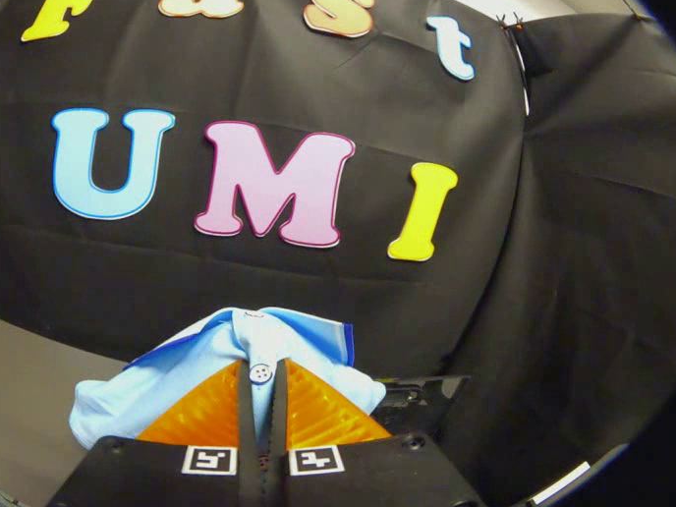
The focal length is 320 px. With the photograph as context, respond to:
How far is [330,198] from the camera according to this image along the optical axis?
0.77m

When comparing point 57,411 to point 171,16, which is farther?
point 171,16

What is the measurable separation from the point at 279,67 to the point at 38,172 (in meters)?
0.68

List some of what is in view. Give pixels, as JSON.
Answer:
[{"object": "light blue shirt", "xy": [182, 369]}]

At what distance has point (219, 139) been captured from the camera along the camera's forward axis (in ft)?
2.15

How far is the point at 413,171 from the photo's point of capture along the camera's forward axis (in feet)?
2.66

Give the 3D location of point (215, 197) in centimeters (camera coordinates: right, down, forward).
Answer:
(-28.2, -15.1, 70.1)

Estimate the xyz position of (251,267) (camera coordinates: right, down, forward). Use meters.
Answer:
(-0.215, 0.042, 0.782)

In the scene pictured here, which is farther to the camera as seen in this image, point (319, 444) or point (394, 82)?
point (394, 82)

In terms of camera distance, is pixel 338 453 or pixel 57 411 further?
pixel 57 411

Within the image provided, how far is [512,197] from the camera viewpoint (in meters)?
0.95

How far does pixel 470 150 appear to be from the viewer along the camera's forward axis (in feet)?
2.78

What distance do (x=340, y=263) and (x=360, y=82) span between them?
1.760ft

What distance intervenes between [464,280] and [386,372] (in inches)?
16.80

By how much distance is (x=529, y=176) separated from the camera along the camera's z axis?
896mm

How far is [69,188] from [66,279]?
29.0cm

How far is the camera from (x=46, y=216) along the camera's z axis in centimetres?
56.1

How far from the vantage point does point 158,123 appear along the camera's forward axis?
1.940 ft
